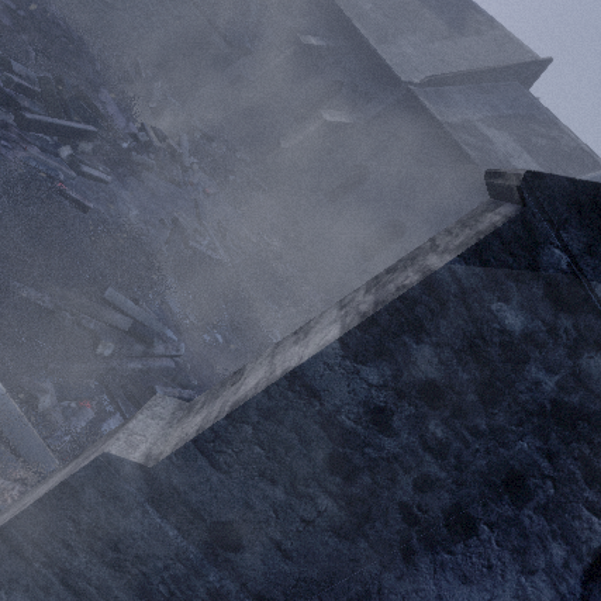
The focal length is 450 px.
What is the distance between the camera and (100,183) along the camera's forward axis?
848 centimetres

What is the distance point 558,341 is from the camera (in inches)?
83.0

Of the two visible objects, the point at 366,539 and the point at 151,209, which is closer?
the point at 366,539

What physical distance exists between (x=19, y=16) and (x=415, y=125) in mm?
12325

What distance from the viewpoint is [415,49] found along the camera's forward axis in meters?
17.3

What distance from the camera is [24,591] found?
2.92 m

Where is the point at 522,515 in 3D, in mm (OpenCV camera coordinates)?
(1141, 1081, 2329)

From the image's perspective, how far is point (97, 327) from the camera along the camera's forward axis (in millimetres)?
5677

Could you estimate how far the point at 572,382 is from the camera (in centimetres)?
216

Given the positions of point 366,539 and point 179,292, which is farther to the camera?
point 179,292

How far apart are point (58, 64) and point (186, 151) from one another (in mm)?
3690

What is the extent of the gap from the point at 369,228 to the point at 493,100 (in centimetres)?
775

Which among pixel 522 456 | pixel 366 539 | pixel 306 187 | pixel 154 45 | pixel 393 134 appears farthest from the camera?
pixel 306 187

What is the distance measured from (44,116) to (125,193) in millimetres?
1942

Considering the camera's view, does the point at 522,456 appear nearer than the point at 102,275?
Yes

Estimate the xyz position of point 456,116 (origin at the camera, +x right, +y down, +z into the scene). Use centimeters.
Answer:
(589, -695, 1570)

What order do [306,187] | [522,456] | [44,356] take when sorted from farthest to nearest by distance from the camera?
1. [306,187]
2. [44,356]
3. [522,456]

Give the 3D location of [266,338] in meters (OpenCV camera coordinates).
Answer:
(-0.68, 0.76, 10.09)

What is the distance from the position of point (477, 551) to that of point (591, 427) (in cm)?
86

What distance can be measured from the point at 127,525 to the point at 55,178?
18.9 ft

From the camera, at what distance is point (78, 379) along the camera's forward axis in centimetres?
546

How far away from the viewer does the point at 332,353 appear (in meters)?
2.26

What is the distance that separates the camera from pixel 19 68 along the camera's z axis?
7.41 meters
